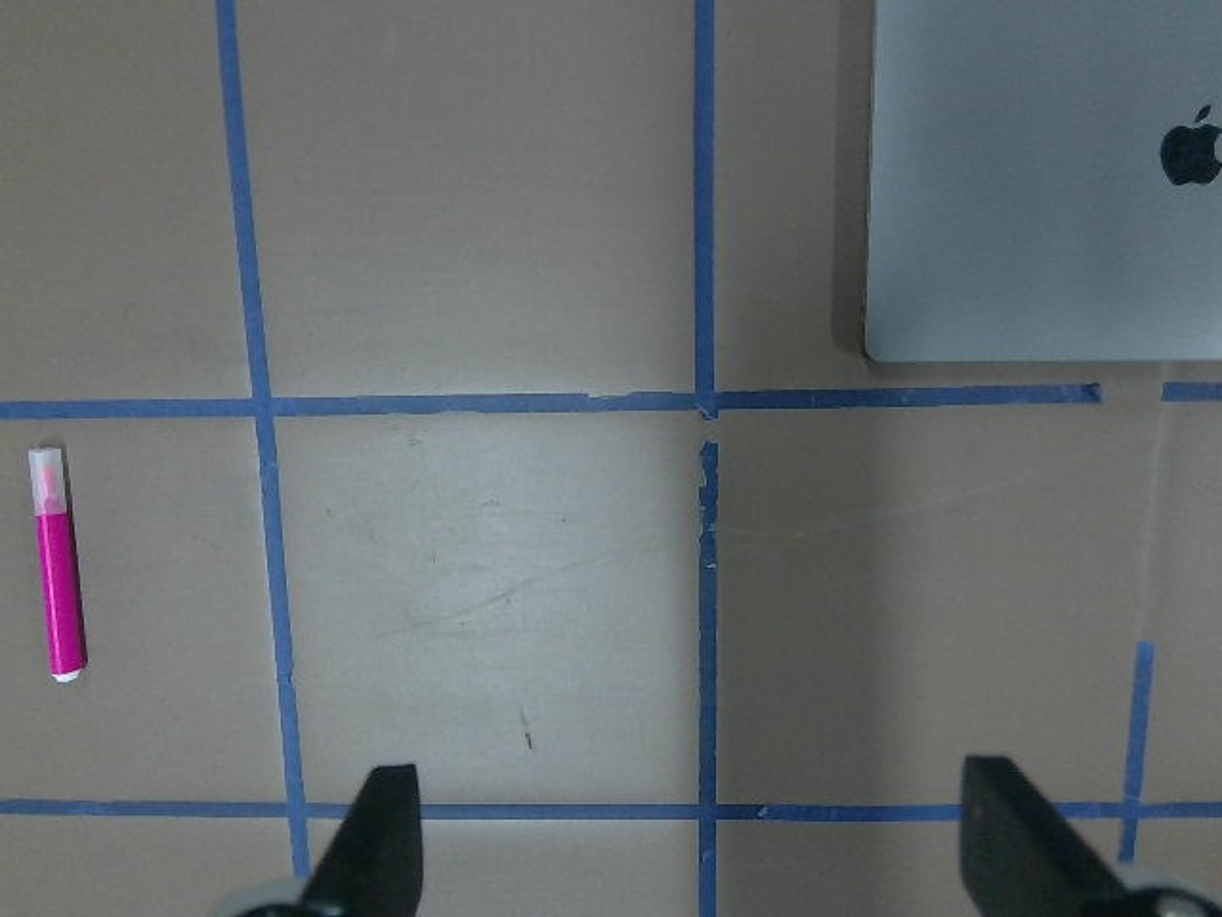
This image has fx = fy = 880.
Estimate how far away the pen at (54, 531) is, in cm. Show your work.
Actual size ≈ 13.1 cm
Endpoints: (46, 450), (69, 680)
Size in the image = √((69 - 46)² + (680 - 450)²) = 231 px
Depth = focal length × actual size / size in the image = 880 × 13.1 / 231 = 49.9 cm
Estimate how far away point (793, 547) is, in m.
0.480
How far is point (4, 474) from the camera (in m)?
0.486
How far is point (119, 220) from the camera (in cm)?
45.9
